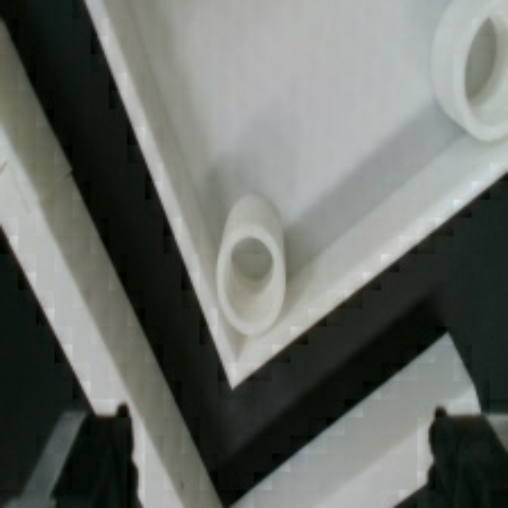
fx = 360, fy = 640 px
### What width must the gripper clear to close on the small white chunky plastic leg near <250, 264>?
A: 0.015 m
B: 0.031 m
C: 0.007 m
B

